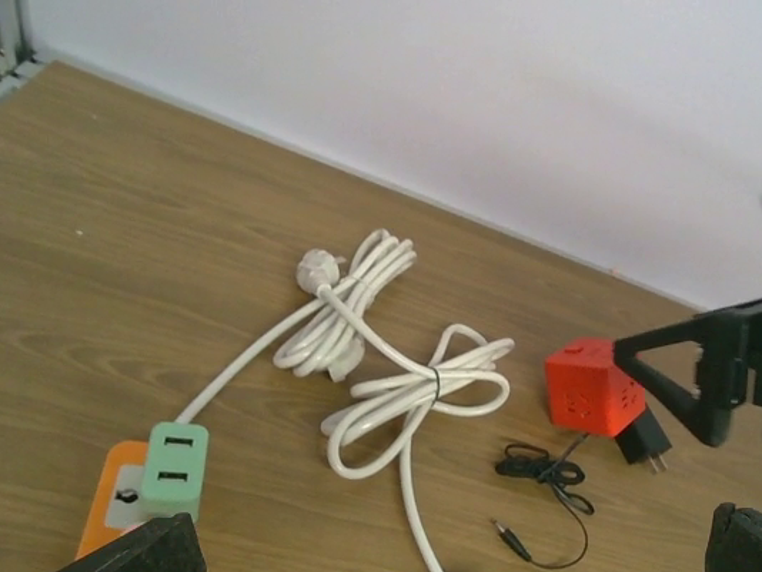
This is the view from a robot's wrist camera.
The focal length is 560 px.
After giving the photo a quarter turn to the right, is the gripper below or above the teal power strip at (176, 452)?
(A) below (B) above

A

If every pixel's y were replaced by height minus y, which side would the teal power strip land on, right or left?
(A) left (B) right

A

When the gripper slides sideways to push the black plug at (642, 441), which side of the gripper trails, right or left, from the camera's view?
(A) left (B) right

A

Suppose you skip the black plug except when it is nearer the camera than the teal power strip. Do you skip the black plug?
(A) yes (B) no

A

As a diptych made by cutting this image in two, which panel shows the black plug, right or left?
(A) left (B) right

B

